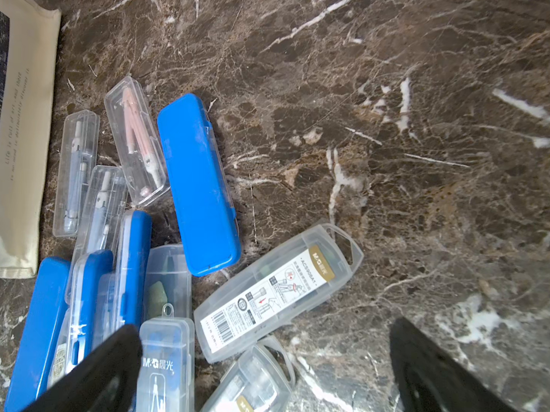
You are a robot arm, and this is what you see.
Operator: Keeping the translucent labelled case at (78,154) where it is, which way must the marble be moved to reach it, right or left?
Robot: left
Operator: Does the translucent labelled case at (78,154) have to move farther from or closer to the camera to get to the marble?
Robot: closer
